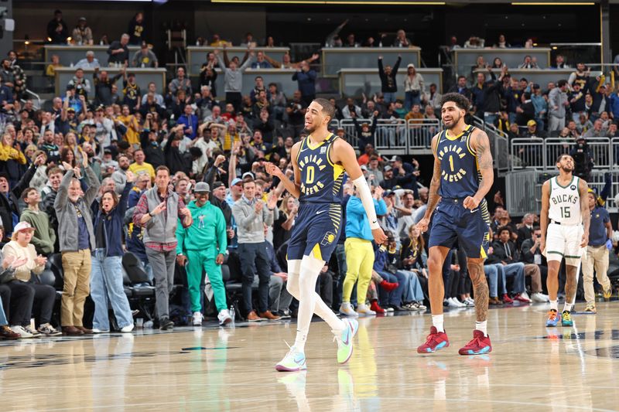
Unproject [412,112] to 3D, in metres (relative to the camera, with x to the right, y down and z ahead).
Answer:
(2.81, -2.56, 26.05)

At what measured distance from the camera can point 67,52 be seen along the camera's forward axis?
2698cm

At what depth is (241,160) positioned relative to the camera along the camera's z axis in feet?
64.8

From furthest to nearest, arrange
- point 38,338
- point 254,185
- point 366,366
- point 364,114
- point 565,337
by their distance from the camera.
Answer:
point 364,114
point 254,185
point 38,338
point 565,337
point 366,366

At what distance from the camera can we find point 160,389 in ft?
21.7

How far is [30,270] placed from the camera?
12.8m

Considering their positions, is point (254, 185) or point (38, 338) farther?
point (254, 185)

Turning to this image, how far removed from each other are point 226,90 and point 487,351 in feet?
59.4

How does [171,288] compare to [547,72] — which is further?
[547,72]

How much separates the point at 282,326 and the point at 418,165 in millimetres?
12982

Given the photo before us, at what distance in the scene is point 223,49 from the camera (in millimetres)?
27969

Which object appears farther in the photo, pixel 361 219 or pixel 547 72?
pixel 547 72

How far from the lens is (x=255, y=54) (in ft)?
93.3

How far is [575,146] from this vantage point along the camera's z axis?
24.1m

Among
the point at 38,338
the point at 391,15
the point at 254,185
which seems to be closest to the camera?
the point at 38,338

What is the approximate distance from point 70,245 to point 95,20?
21.4 metres

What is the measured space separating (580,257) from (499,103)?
14832 mm

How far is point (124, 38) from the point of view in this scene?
2564 centimetres

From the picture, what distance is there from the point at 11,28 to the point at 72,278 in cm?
1217

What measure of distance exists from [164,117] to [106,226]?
9247mm

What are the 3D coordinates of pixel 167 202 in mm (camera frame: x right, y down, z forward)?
(-2061, -56, 13805)

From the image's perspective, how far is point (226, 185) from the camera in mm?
19094

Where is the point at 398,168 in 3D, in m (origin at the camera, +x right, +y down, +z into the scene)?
(2.03, -0.87, 21.83)
